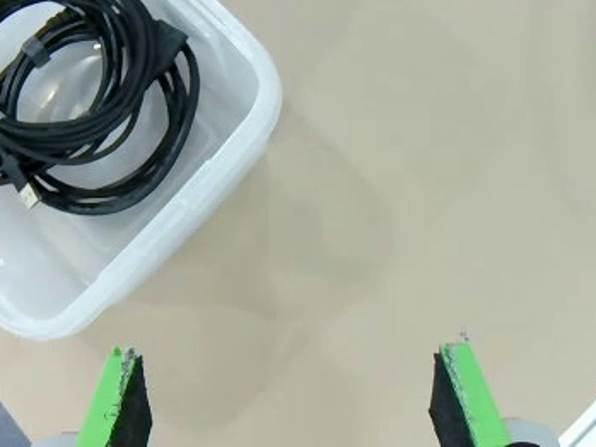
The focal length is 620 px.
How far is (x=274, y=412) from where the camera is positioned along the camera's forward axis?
1.327ft

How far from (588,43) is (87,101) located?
374mm

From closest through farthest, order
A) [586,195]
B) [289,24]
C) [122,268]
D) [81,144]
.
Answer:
1. [122,268]
2. [81,144]
3. [586,195]
4. [289,24]

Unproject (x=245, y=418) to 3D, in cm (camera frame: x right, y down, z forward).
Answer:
(-3.6, 13.3, 40.6)

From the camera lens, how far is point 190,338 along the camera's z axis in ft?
1.363

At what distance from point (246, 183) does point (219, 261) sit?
0.187 ft

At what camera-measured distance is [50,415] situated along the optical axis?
41.8cm

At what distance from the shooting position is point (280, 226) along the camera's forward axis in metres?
0.418

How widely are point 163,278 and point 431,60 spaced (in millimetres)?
243

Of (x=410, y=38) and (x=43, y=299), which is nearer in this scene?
(x=43, y=299)

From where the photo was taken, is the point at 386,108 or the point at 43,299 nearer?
the point at 43,299

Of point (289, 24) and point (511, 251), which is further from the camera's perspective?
point (289, 24)

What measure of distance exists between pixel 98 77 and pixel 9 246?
0.142 m

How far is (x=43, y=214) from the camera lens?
42.3 centimetres

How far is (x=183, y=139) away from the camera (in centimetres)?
39.0

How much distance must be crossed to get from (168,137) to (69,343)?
0.550 feet

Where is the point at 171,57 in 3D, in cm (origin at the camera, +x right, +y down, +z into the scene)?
(-8.1, -10.7, 38.4)

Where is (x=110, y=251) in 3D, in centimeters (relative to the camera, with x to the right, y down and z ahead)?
(-13.0, 2.0, 41.7)

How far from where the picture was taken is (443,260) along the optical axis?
1.328 feet

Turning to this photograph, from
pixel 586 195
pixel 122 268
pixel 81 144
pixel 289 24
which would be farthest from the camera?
pixel 289 24

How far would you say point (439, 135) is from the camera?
414 millimetres

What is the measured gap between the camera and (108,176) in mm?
428

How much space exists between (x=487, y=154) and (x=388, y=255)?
0.320 feet
